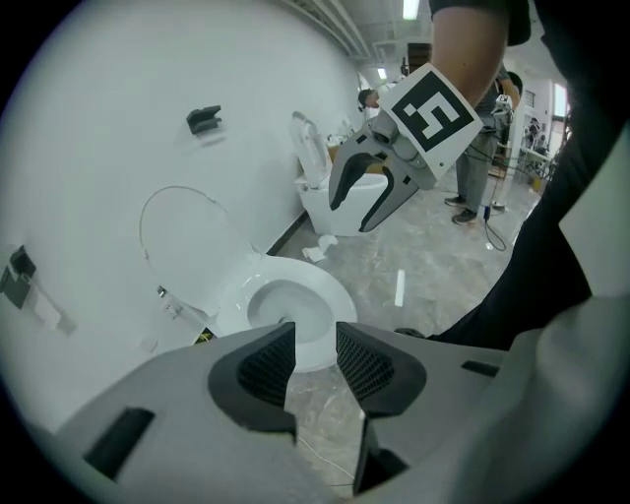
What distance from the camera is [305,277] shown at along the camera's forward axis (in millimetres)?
519

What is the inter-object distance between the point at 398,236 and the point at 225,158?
4.495 ft

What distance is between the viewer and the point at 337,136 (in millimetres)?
1281

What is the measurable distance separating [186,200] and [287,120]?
1.23 metres

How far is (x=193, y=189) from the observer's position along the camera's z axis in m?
0.43

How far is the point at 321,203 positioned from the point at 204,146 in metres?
0.86

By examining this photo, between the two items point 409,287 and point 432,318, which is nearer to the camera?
point 432,318

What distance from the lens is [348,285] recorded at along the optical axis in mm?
939

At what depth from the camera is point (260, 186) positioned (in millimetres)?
1030

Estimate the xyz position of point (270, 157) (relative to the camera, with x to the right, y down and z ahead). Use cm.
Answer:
(-35.4, -74.9, 104.2)

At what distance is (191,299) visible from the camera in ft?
1.40

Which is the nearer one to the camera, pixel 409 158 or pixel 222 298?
pixel 409 158

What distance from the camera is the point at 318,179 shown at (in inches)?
39.78

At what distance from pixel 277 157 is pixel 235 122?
436mm

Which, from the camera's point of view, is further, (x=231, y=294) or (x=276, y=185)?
(x=276, y=185)

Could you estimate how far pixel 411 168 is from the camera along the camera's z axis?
139 mm

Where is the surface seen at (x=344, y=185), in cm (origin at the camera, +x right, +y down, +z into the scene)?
(4.2, -9.4, 20.1)

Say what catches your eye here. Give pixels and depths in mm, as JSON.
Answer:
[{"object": "bowl", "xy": [340, 300], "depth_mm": 434}]
